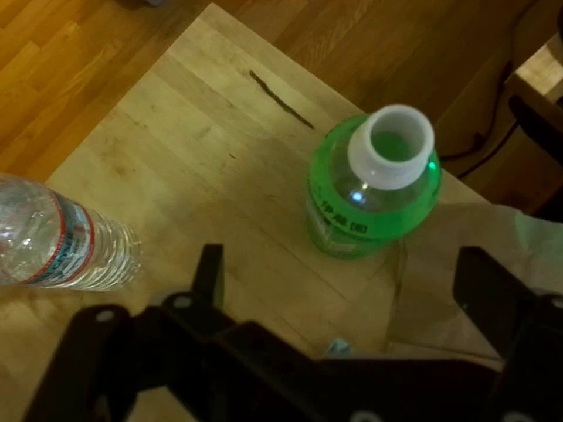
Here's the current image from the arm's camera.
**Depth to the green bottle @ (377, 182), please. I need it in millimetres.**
It's about 178 mm away.

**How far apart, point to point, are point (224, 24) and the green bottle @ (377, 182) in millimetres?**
My estimate is 299 mm.

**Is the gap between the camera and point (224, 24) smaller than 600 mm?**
Yes

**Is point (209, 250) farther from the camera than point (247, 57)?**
No

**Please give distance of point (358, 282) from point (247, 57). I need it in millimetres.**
About 227 mm.

